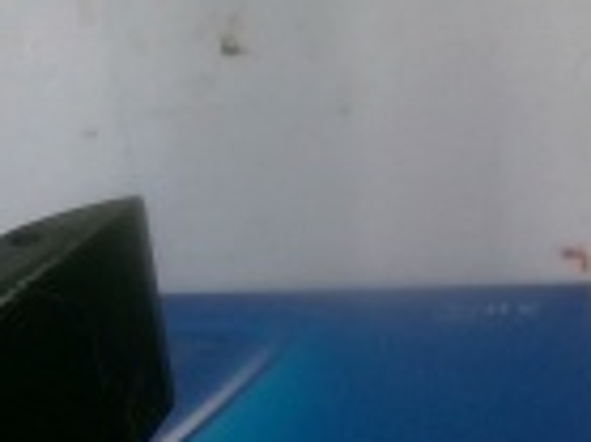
Which is nearer to us in this shot, the surface at (274, 393) or the surface at (308, 333)?
The surface at (274, 393).

Depth estimate for the surface at (218, 235), please. Report lengths in cm.
33.7 centimeters.

At what distance from the camera does the surface at (176, 189) appear in cm?
33.7 centimeters.

How far from the surface at (274, 393) is the surface at (218, 235) in cm?
10.1 centimeters.

Is the surface at (44, 193) more than 70 centimeters from where the picture was taken?
No.

